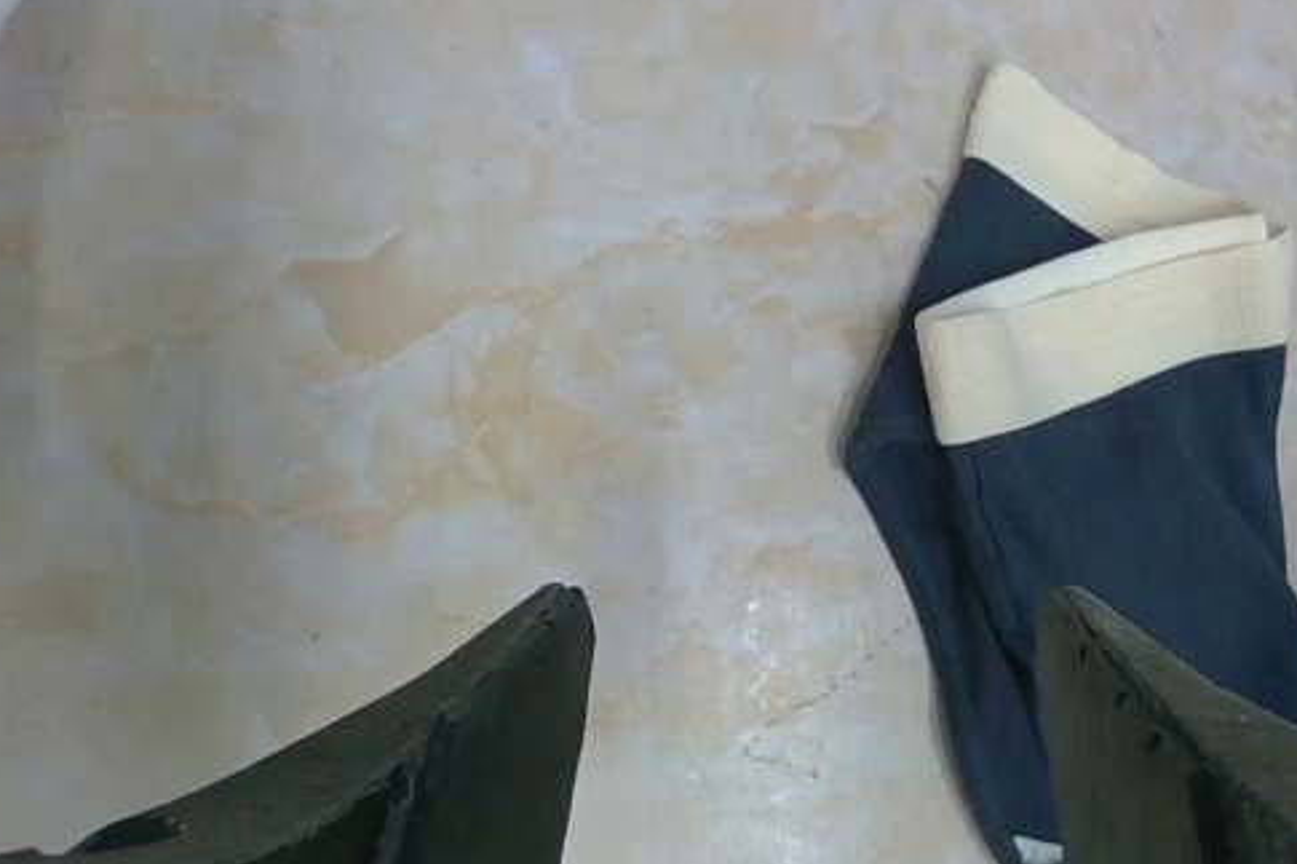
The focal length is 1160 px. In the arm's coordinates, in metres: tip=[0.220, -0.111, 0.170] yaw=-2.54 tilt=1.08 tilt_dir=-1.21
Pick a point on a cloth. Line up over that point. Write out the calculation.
Cloth: at (1063, 445)
Going straight down, the gripper lands at: (546, 622)
Error right in the picture ≈ 0.152 m
Error up in the picture ≈ 0.056 m
Picture right, in the arm's axes = (cos(yaw), sin(yaw)) = (cos(-2.54), sin(-2.54)) = (-0.824, -0.566)
Picture up, in the arm's axes = (-sin(yaw), cos(yaw)) = (0.566, -0.824)
Move = error right · picture right + error up · picture up = 0.152 · (-0.824, -0.566) + 0.056 · (0.566, -0.824) = (-0.094, -0.132) m
Goal = tip + move = (0.220, -0.111) + (-0.094, -0.132) = (0.126, -0.243) m
Length of the move = √((-0.094)² + (-0.132)²) = 0.162 m
Lined up before the move (within 0.02 m)? 0.162 ≥ 0.02, so no
